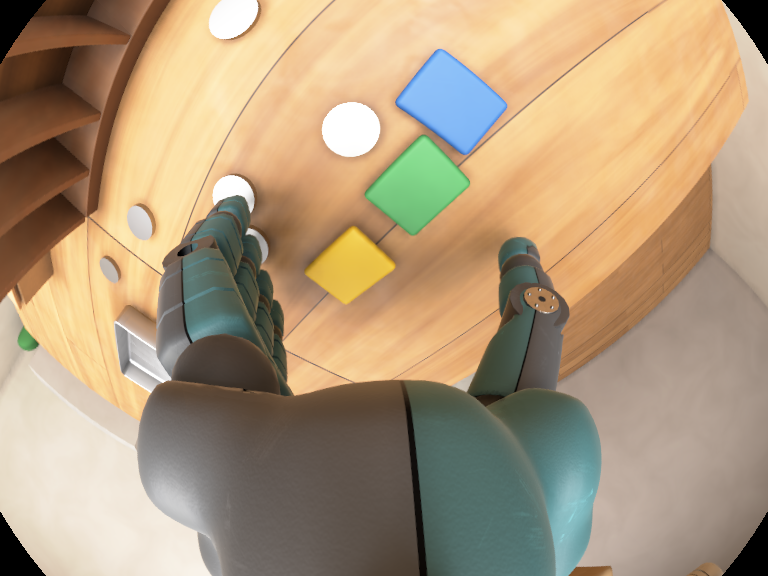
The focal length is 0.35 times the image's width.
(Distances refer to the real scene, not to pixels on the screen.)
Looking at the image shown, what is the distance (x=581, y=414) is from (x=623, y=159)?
25.0 centimetres

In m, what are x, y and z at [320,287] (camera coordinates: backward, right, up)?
(-0.229, -0.055, 0.000)

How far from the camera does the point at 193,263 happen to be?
0.072m

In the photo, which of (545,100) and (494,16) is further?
(545,100)

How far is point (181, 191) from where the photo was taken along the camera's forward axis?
0.163m

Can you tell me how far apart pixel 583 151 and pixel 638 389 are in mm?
2374

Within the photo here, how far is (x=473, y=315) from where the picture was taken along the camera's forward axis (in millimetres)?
258

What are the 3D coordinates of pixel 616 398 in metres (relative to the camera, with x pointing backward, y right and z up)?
(-1.450, 1.876, -0.892)

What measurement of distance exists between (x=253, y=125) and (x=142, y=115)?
10.8 centimetres

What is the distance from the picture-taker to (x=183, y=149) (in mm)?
143

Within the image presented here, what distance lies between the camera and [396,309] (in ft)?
0.815

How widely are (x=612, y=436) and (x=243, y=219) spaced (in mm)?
2501

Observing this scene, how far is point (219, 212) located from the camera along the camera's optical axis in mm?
118

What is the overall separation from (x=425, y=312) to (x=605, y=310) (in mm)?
1924

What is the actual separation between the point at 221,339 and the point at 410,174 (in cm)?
15.2

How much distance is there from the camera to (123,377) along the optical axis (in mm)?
356

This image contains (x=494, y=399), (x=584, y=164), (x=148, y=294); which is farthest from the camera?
(x=148, y=294)

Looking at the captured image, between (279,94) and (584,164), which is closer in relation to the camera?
(279,94)

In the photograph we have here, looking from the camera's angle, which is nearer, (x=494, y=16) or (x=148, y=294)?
(x=494, y=16)

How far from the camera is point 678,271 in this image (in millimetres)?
1238

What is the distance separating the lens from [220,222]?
0.104m

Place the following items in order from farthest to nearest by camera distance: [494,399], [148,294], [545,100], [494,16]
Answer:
1. [148,294]
2. [545,100]
3. [494,16]
4. [494,399]

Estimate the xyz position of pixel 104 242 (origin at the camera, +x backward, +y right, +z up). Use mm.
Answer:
(-177, -310, 50)
